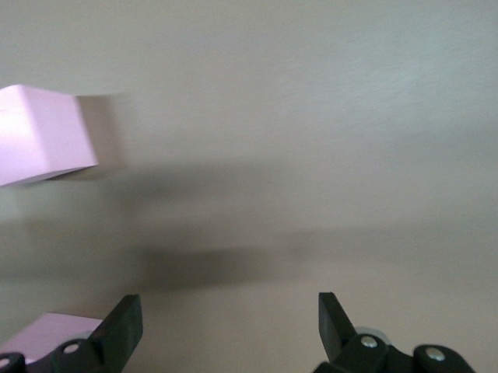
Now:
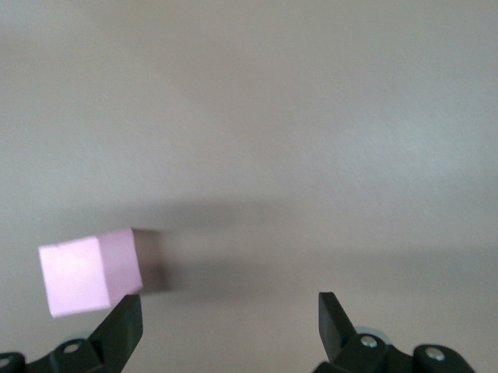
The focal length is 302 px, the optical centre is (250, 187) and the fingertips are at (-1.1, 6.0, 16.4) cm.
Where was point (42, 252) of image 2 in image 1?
out of view
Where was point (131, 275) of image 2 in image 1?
[77, 148]
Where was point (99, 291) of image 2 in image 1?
[34, 157]
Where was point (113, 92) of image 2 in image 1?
out of view
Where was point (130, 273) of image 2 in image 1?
[76, 146]
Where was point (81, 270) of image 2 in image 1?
[2, 129]
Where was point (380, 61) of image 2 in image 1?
out of view
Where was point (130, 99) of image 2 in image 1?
out of view
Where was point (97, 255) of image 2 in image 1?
[25, 112]
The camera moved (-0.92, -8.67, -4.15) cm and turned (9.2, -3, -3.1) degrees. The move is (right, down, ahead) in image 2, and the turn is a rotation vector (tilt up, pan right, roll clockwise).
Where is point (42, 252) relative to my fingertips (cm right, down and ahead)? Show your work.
Match in image 1: out of view, so can't triangulate
Estimated depth ≈ 27.0 cm
Right of the camera ≈ -18.9 cm
Down from the camera ≈ 5.9 cm
From the fingertips = (right, down, depth) - fingertips = (-18.9, 5.9, 27.0) - (-1.1, 6.0, 16.4) = (-17.8, -0.1, 10.6) cm
Between the fingers? no
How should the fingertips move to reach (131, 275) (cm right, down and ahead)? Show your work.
Match in image 1: (77, 148)
Lens distortion: small
Corrected for the turn = (77, 148) rotated by (-9.2, 3, 3.1) degrees = (100, 189)
Disparity in y = 189 - 275 = -86 px
Pixels from centre = 189 - 187 = 2 px
Depth = (focal length × move down - pixels from centre × move ahead) / disparity = (302 × (-8.67) - 2 × (-4.15)) / (-86) = (-2618.34 - (-8.3)) / (-86) = -2610.04 / (-86) = 30.3 cm
Right of the camera ≈ -12.1 cm
Down from the camera ≈ 8.9 cm
From the fingertips = (right, down, depth) - fingertips = (-12.1, 8.9, 30.3) - (-1.1, 6.0, 16.4) = (-11.0, 2.9, 13.9) cm
Between the fingers? no
